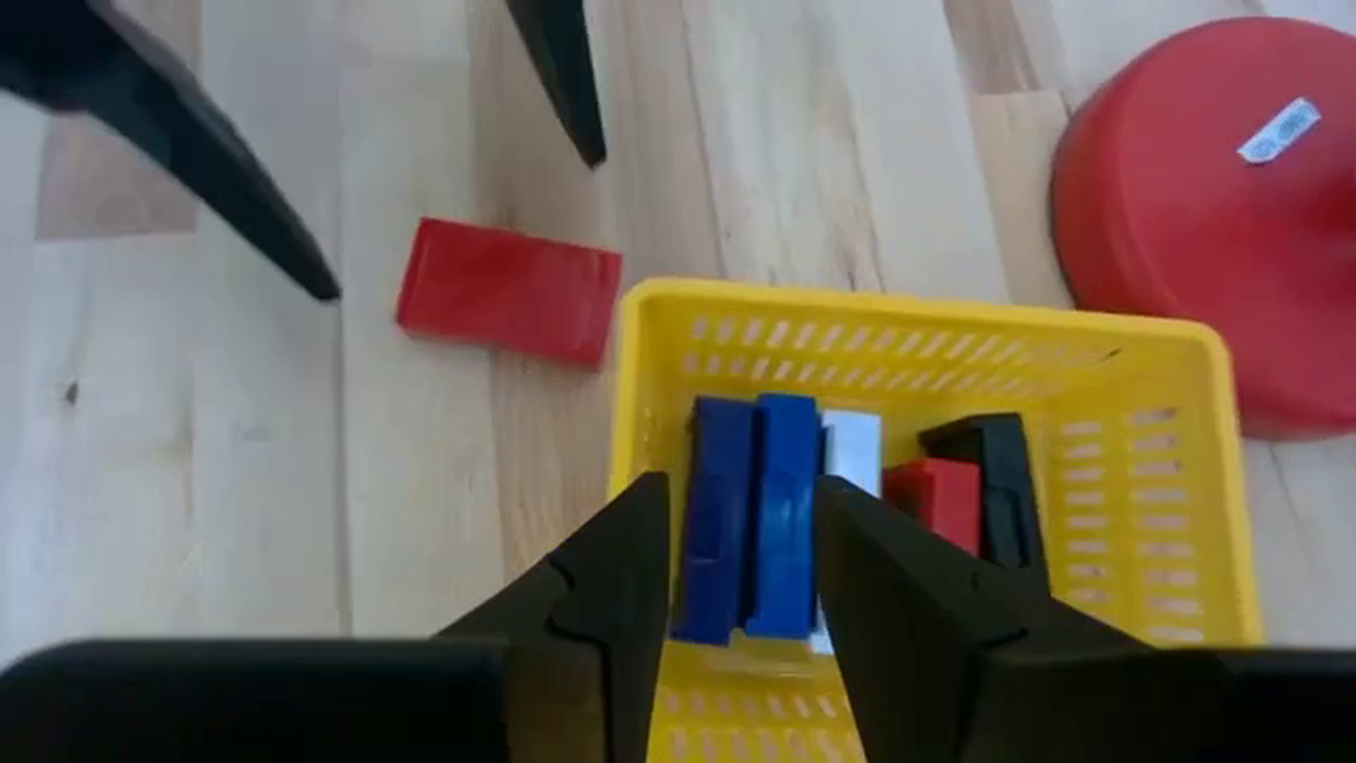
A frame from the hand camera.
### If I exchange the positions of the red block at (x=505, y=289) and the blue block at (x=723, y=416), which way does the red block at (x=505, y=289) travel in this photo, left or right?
right

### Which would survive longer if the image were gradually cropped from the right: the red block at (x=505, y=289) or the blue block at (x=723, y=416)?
the red block

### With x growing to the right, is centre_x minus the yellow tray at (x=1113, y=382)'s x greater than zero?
no

